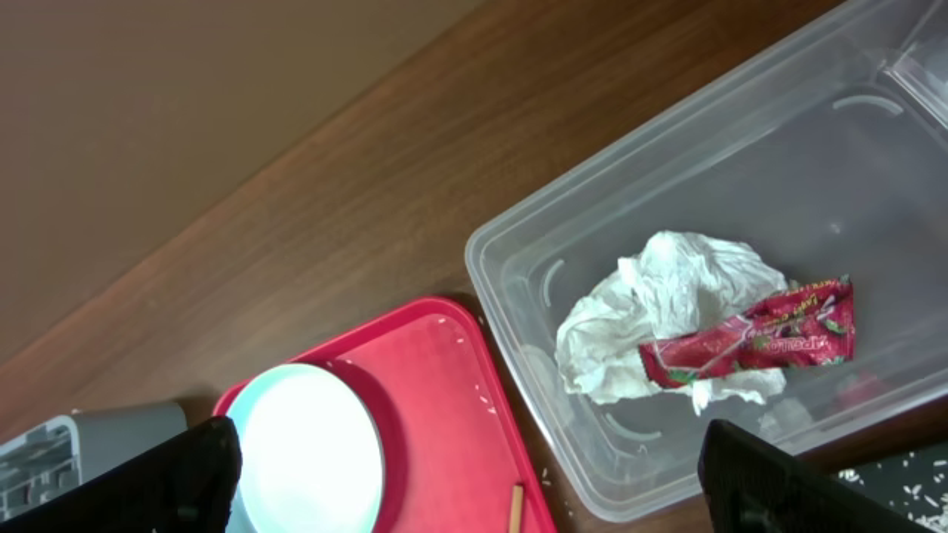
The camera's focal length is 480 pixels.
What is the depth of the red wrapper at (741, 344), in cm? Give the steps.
Physical size ≈ 13.1 cm
Opposite edges: (646, 368), (851, 317)
Size in the image = sqrt((851 - 646)^2 + (368 - 317)^2) = 211 px
Distance = focal length * physical size / size in the image = 480 * 13.1 / 211 = 29.8 cm
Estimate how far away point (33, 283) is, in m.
0.542
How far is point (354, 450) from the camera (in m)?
0.422
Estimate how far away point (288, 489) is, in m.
0.440
